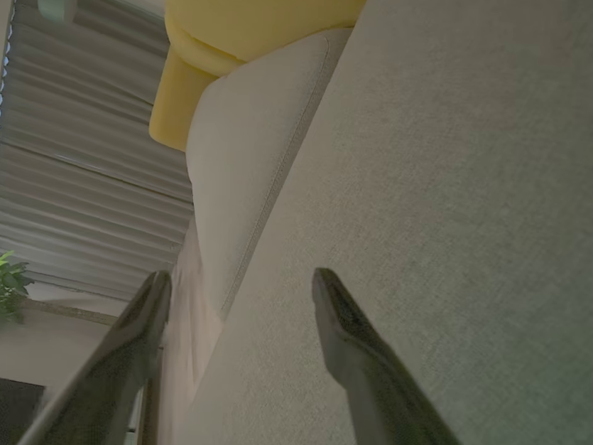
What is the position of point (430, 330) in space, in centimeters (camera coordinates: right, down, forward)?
(5.9, 4.8, 16.4)

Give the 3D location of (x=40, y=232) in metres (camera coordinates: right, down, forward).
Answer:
(-2.703, 0.084, 3.329)

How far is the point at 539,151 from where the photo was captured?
153mm

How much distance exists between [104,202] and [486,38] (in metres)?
3.874

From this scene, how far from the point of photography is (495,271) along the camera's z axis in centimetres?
15.1

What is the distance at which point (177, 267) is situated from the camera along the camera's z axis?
3661 millimetres

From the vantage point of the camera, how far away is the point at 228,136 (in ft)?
2.883

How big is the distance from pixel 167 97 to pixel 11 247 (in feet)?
8.270

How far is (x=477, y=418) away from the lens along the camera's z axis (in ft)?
0.445

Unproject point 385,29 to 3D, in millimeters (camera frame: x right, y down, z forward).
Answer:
(69, -151, 302)

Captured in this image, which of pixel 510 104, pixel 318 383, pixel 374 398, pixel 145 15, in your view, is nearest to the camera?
pixel 374 398

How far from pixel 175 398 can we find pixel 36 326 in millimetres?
1866

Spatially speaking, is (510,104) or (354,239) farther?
(354,239)

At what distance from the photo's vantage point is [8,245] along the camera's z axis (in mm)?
3263

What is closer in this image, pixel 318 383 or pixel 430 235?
pixel 430 235

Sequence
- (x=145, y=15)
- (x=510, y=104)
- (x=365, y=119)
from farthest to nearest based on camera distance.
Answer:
1. (x=145, y=15)
2. (x=365, y=119)
3. (x=510, y=104)

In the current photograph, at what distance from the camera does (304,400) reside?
0.716 feet

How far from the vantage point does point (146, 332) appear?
0.077 metres

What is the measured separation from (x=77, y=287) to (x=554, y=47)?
14.514 ft

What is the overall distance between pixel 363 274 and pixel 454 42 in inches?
5.49

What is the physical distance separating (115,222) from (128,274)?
63.8 cm

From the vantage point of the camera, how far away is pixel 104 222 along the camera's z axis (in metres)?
3.508

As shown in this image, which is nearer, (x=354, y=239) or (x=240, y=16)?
(x=354, y=239)
